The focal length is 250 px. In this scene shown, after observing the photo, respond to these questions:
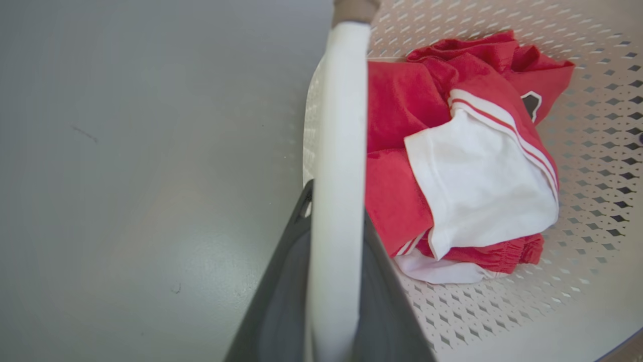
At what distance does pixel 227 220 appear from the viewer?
0.207m

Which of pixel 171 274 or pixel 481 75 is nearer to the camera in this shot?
pixel 481 75

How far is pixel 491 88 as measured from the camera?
0.153m

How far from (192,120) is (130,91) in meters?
0.050

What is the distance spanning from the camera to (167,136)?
0.625ft

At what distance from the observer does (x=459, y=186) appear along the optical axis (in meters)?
0.156

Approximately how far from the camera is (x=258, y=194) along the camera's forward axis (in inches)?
8.40

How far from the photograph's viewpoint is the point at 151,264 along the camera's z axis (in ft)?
0.633

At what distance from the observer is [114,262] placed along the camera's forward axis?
186mm

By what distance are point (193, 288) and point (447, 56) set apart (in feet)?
0.866

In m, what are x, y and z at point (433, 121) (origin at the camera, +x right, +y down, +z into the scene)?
(0.069, -0.032, 0.149)

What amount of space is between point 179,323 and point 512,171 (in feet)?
0.913

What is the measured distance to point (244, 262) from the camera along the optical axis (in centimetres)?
21.4

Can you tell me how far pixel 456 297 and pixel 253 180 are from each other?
7.25 inches

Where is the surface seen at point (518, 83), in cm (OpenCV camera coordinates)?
(13.8, -6.3, 16.6)

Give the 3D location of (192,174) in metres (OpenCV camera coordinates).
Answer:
(-0.102, 0.000, 0.197)

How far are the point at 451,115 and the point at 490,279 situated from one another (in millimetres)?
139

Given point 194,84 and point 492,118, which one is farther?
point 194,84

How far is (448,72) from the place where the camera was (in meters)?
0.155

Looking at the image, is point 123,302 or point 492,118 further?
point 123,302

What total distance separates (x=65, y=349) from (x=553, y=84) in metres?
0.426
